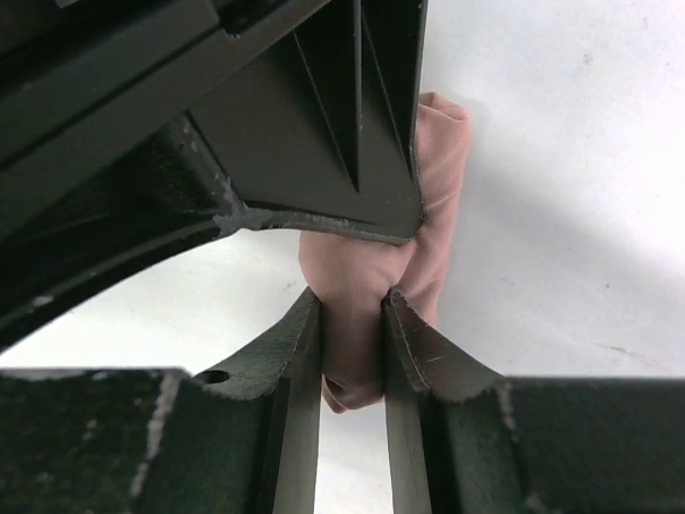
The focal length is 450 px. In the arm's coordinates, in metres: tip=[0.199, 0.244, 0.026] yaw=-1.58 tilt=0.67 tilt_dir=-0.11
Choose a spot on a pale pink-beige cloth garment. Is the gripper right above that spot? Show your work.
Pale pink-beige cloth garment: pixel (349, 272)
Spot straight below the gripper: (353, 294)
Error right in the picture: about -0.002 m
Error up in the picture: about 0.015 m
Picture right, in the arm's axes = (cos(yaw), sin(yaw)) = (cos(-1.58), sin(-1.58)) = (-0.009, -1.000)
Picture up, in the arm's axes = (-sin(yaw), cos(yaw)) = (1.000, -0.009)
Move = error right * picture right + error up * picture up = -0.002 * (-0.009, -1.000) + 0.015 * (1.000, -0.009) = (0.015, 0.002) m
Goal = tip + move = (0.199, 0.244) + (0.015, 0.002) = (0.214, 0.246) m
Distance to move = sqrt(0.015^2 + 0.002^2) = 0.015 m
Lined up (within 0.02 m)? 0.015 < 0.02, so yes
